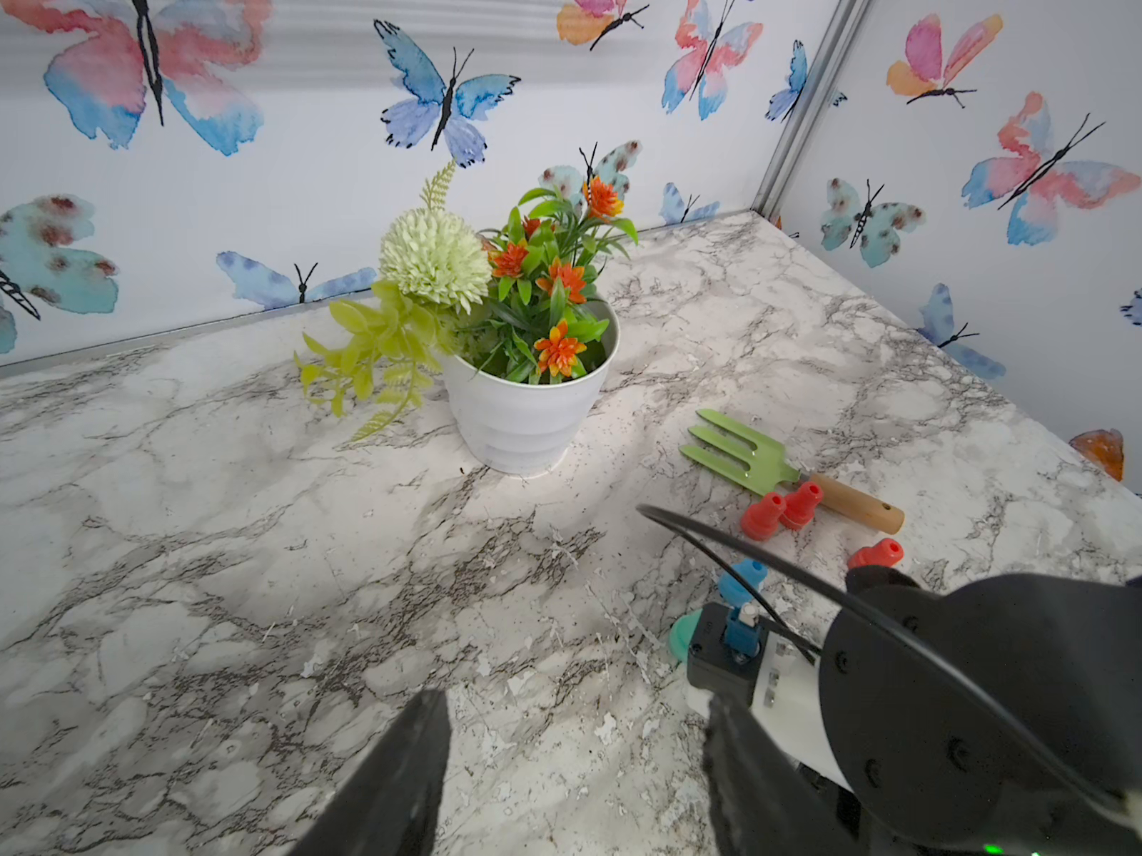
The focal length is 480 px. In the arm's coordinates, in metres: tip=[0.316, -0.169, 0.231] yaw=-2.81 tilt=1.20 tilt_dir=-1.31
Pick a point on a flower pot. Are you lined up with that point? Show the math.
Flower pot: at (518, 420)
Spot straight below the gripper: (500, 826)
Error right in the picture: about -0.012 m (as if seen from straight overhead; perspective puts the point's pixel right of the landing spot)
Error up in the picture: about 0.193 m
Picture right, in the arm's axes = (cos(yaw), sin(yaw)) = (cos(-2.81), sin(-2.81)) = (-0.946, -0.326)
Picture up, in the arm's axes = (-sin(yaw), cos(yaw)) = (0.326, -0.946)
Move = error right * picture right + error up * picture up = -0.012 * (-0.946, -0.326) + 0.193 * (0.326, -0.946) = (0.074, -0.179) m
New position = tip + move = (0.316, -0.169) + (0.074, -0.179) = (0.390, -0.348) m
Distance to move = sqrt(0.074^2 + (-0.179)^2) = 0.194 m
Lined up (within 0.02 m)? 0.194 >= 0.02, so no
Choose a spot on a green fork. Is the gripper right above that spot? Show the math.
Green fork: at (756, 465)
Spot straight below the gripper: (500, 826)
Error right in the picture: about 0.209 m
Error up in the picture: about 0.247 m
Picture right, in the arm's axes = (cos(yaw), sin(yaw)) = (cos(-2.81), sin(-2.81)) = (-0.946, -0.326)
Picture up, in the arm's axes = (-sin(yaw), cos(yaw)) = (0.326, -0.946)
Move = error right * picture right + error up * picture up = 0.209 * (-0.946, -0.326) + 0.247 * (0.326, -0.946) = (-0.117, -0.302) m
New position = tip + move = (0.316, -0.169) + (-0.117, -0.302) = (0.199, -0.471) m
Distance to move = sqrt((-0.117)^2 + (-0.302)^2) = 0.324 m
Lined up (within 0.02 m)? 0.324 >= 0.02, so no
